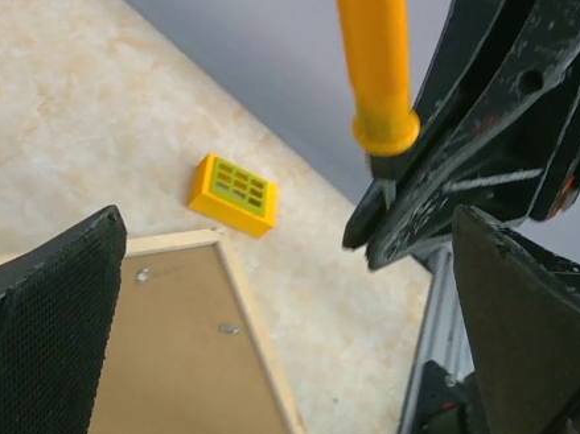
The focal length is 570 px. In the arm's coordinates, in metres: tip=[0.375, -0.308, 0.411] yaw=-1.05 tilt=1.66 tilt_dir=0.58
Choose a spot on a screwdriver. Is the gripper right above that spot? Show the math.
Screwdriver: at (370, 15)
Where the gripper would land: below the picture
Gap right in the picture ≈ -0.010 m
Gap up in the picture ≈ 0.023 m
Picture right, in the arm's axes = (cos(yaw), sin(yaw)) = (cos(-1.05), sin(-1.05)) = (0.498, -0.867)
Picture up, in the arm's axes = (-sin(yaw), cos(yaw)) = (0.867, 0.498)
Move = gap right · picture right + gap up · picture up = -0.010 · (0.498, -0.867) + 0.023 · (0.867, 0.498) = (0.015, 0.020) m
Target = tip + move = (0.375, -0.308) + (0.015, 0.020) = (0.390, -0.288) m
Length of the move = √(0.015² + 0.020²) = 0.025 m
Lined up (within 0.02 m)? 0.025 ≥ 0.02, so no
